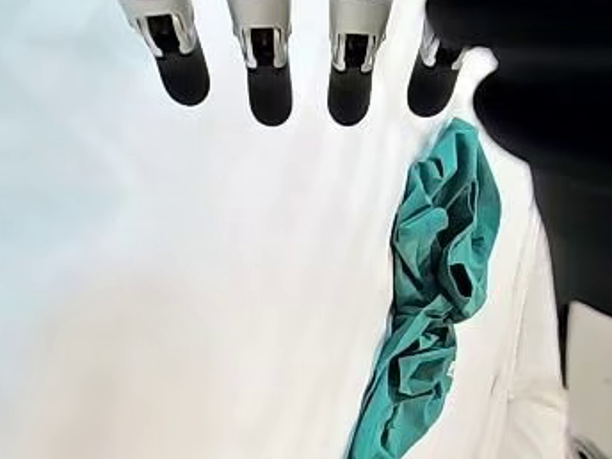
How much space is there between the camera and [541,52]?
74 mm

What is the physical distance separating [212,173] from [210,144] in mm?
13

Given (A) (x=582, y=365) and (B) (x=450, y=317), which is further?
(B) (x=450, y=317)

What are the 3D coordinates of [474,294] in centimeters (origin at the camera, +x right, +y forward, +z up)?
(17.3, 55.6, -6.7)

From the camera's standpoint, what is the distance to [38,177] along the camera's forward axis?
0.739ft

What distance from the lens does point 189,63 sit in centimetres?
17.1

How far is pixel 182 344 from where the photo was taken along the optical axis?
0.255 meters

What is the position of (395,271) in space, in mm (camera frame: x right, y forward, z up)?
(78, 473, -36)

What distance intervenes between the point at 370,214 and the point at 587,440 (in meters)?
0.315

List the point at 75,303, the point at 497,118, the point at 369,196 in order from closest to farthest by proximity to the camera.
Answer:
the point at 497,118, the point at 75,303, the point at 369,196

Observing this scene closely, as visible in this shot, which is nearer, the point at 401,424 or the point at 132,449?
the point at 132,449

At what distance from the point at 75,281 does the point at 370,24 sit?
0.479 ft

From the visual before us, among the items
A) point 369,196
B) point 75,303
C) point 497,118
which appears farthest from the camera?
point 369,196

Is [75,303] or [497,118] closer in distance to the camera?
[497,118]

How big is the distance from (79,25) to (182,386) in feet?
0.529

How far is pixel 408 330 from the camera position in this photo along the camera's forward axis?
18.76 inches

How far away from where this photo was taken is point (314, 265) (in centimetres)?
34.0

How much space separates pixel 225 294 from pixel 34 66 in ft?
0.412

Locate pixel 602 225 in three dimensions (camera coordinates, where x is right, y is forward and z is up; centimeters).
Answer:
(4.3, 7.8, 0.1)

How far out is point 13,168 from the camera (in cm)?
22.6

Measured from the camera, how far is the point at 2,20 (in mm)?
246

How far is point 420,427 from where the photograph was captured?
1.674ft

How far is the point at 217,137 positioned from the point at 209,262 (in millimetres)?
59
